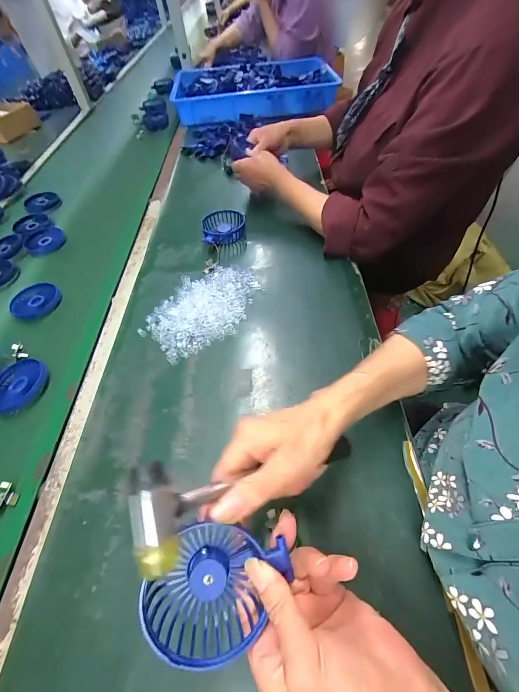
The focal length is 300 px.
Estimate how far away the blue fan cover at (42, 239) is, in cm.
66.9
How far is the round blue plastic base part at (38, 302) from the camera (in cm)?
56.6
